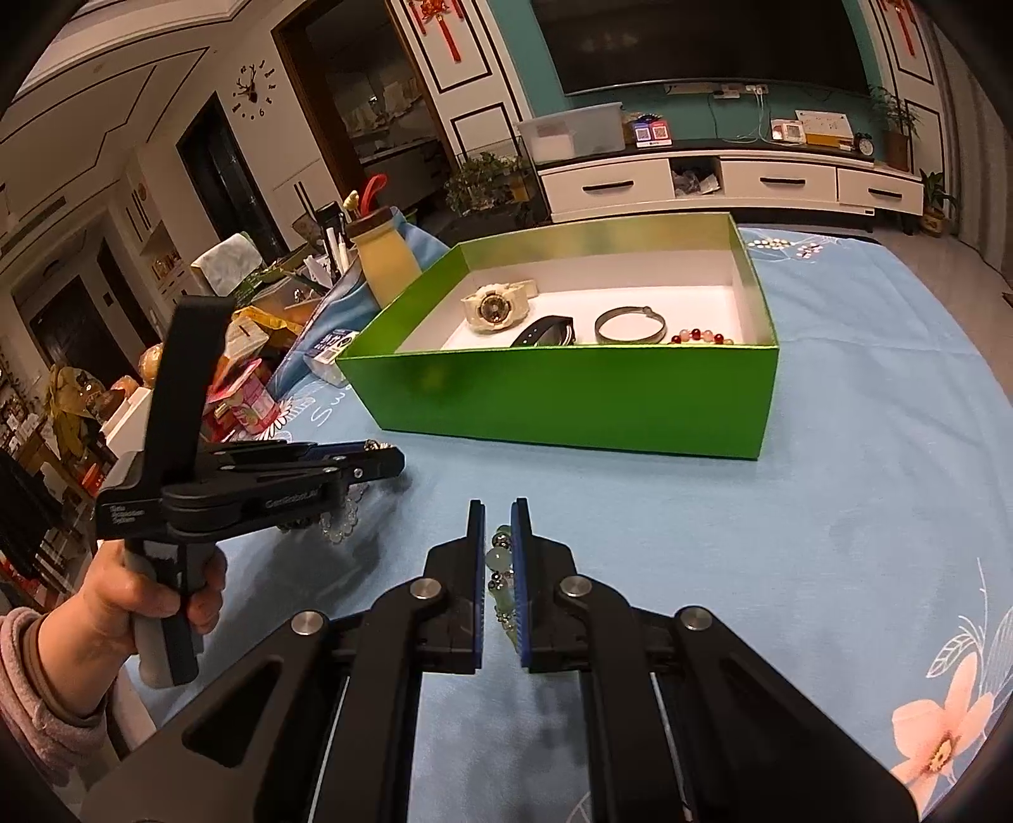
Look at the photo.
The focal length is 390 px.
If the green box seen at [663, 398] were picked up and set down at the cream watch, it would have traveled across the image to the left.
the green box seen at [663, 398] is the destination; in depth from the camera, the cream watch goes closer
